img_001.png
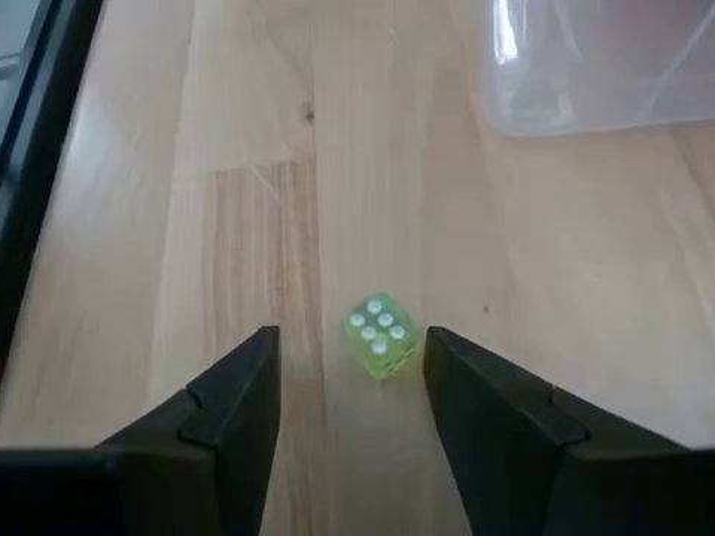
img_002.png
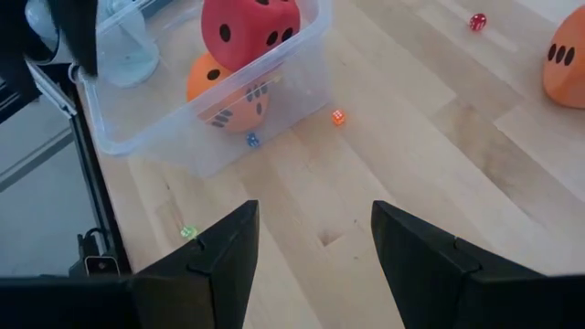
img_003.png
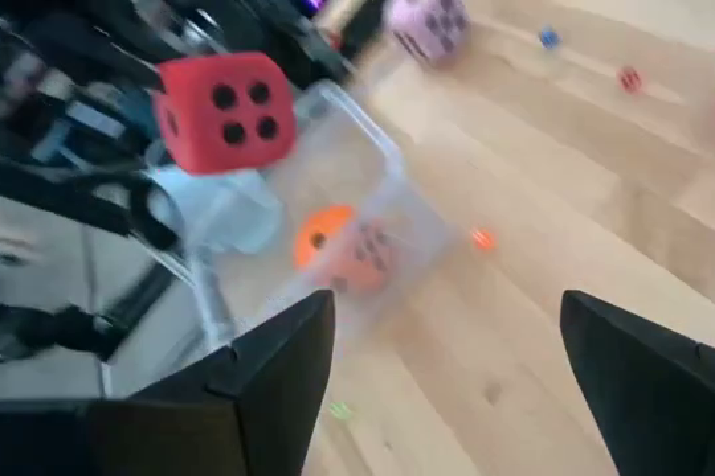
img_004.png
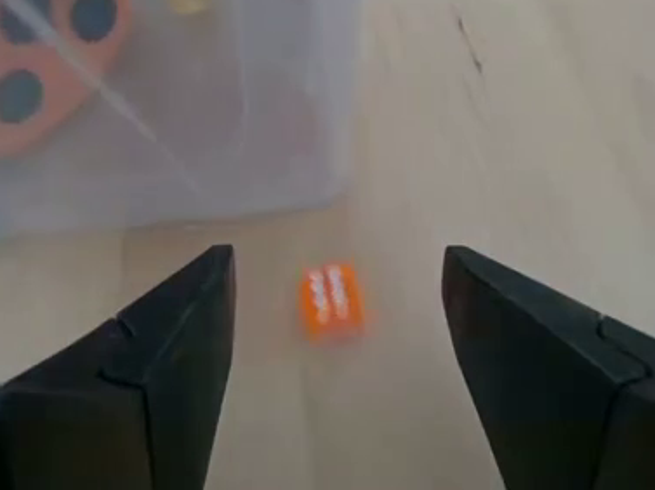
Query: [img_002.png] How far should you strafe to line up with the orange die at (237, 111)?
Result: Should be 2.6 in to the left.
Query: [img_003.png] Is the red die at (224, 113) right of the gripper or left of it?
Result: Left, as far as I can tell.
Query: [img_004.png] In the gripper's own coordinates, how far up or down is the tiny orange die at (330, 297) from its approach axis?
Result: 1.0 in down in the tool frame.
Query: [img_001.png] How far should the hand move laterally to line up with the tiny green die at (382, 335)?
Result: 0.2 in to the right, roughly.
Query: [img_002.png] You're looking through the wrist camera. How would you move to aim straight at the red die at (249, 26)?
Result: It needs 2.1 in to the left and 3.1 in up.
